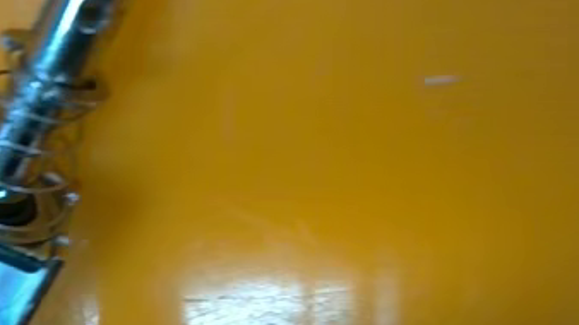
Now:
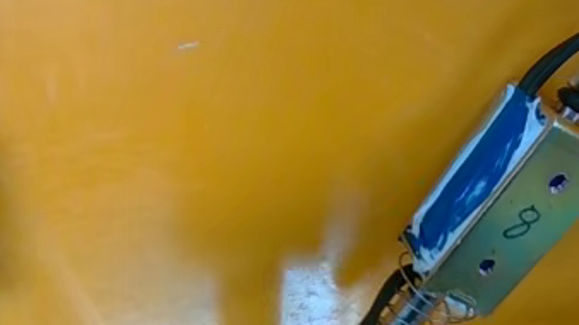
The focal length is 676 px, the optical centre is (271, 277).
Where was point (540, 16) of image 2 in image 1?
out of view
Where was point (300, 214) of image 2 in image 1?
[518, 315]
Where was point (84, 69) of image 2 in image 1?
[279, 97]
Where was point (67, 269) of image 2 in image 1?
out of view
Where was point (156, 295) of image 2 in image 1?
out of view
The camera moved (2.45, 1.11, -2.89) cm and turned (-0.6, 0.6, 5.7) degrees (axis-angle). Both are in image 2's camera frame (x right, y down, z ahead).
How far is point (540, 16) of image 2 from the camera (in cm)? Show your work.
Match in image 1: out of view, so can't triangulate
Estimated depth ~ 9.2 cm
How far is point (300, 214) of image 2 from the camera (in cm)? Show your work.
Match in image 1: (518, 315)
Lens distortion: small
Without the rotation = (518, 315) rotated by (0.6, -0.6, -5.7) degrees = (512, 284)
Parallax in x = 512 - 300 = 212 px
Pixels from centre = 512 - 271 = 241 px
Depth = (focal length * move right - pixels from centre * move ahead) / parallax = (676 * 2.45 - 241 * (-2.89)) / 212 = (1656.2 - (-696.49)) / 212 = 2352.69 / 212 = 11.1 cm
